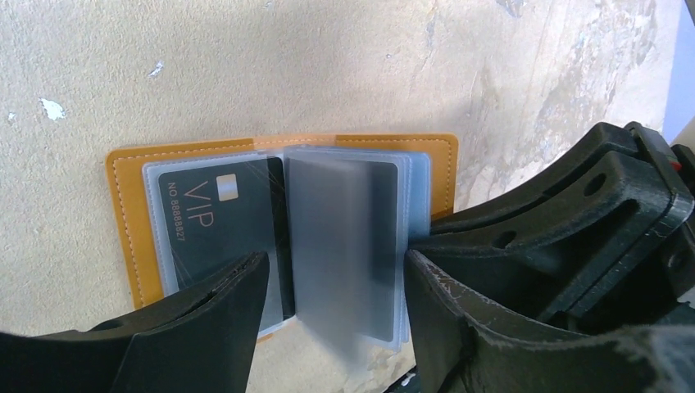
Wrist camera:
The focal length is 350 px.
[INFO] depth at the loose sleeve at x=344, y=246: 15.2 centimetres
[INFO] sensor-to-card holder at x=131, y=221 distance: 13.9 centimetres
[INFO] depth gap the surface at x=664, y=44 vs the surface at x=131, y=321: 34.7 centimetres
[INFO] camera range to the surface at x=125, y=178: 13.5 centimetres
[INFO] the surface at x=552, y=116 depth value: 30.9 centimetres
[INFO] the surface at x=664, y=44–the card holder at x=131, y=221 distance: 57.5 centimetres
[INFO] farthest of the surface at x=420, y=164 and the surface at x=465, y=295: the surface at x=420, y=164
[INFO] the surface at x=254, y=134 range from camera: 16.2 centimetres
